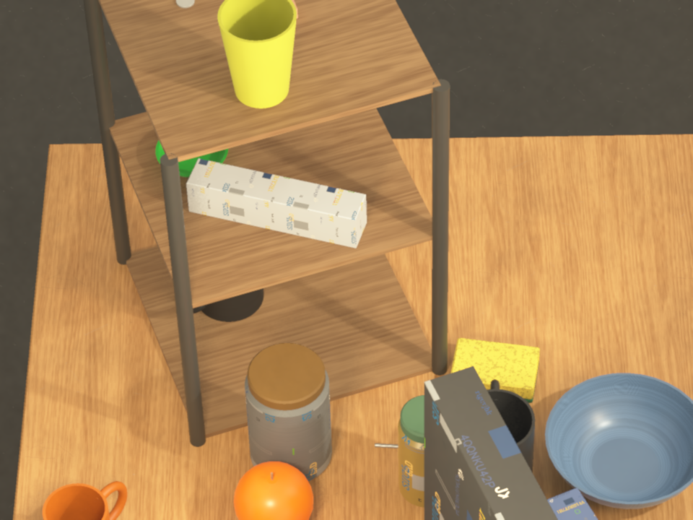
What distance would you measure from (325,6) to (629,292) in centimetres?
55.7

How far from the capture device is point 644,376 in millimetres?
2980

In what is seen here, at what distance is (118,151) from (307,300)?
0.294 m

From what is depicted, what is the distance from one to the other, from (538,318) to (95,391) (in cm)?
50.4

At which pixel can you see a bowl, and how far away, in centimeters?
(623, 440), 298.6 centimeters

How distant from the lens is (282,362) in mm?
2888

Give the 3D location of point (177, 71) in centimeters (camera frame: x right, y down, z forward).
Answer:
(-16.9, -18.7, 274.4)

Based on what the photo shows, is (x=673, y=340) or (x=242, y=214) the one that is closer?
(x=242, y=214)

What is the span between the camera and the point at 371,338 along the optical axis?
3.084m

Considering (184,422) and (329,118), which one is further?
(184,422)

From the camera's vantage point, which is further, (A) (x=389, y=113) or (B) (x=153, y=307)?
(A) (x=389, y=113)

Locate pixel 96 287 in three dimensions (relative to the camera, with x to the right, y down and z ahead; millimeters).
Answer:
(-286, 32, 3150)

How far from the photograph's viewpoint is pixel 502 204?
3.221 meters

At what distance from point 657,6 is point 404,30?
1.632 metres

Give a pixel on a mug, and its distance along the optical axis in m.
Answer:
(84, 503), 2.887 m

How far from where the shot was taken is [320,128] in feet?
9.821

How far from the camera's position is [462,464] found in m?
2.664

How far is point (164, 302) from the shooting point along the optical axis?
3.125m

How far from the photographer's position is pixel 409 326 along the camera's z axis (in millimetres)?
3094
